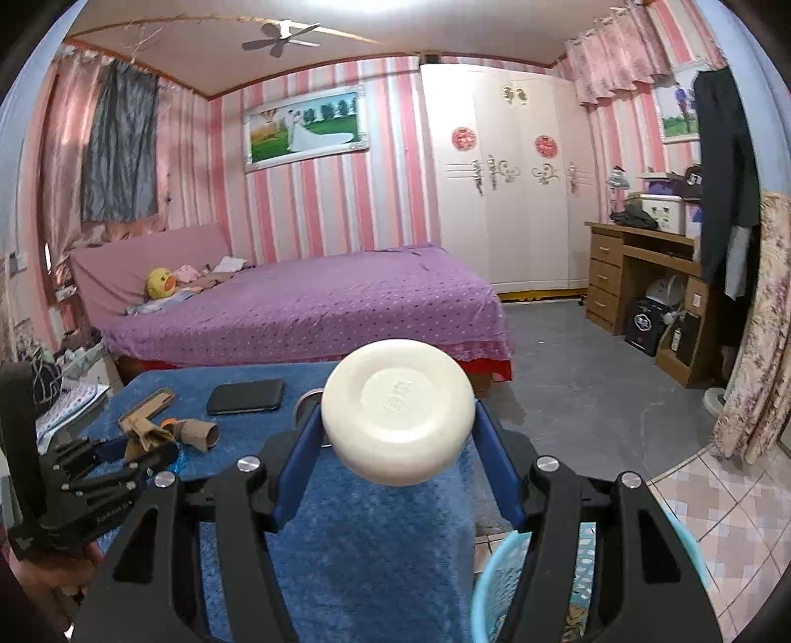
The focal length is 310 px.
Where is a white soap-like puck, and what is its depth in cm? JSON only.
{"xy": [398, 418], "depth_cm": 10.1}
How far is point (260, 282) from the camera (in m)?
1.828
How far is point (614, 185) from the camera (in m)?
1.557
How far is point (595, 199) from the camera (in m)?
2.191
